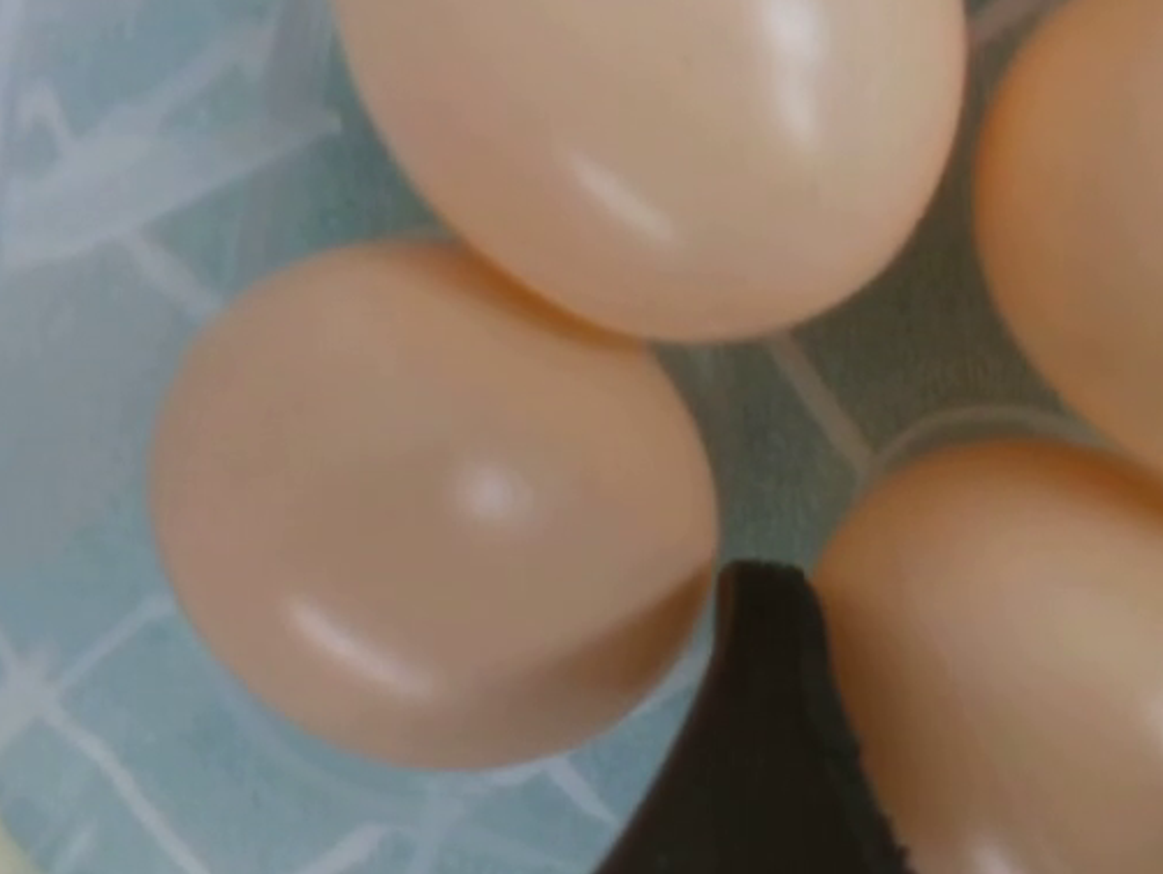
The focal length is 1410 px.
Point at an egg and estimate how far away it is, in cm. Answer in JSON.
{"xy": [652, 35], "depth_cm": 8.5}
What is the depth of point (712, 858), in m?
0.069
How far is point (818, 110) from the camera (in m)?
0.086
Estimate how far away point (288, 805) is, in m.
0.172
